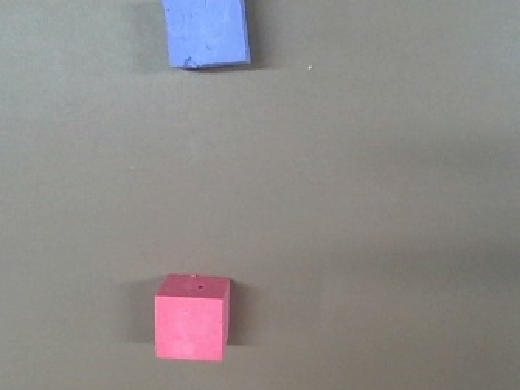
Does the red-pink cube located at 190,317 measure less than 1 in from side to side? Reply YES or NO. NO
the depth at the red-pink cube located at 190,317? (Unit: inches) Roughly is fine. 21 in
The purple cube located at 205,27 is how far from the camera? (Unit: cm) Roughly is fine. 47 cm
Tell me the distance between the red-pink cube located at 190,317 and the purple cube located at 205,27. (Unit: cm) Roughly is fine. 24 cm
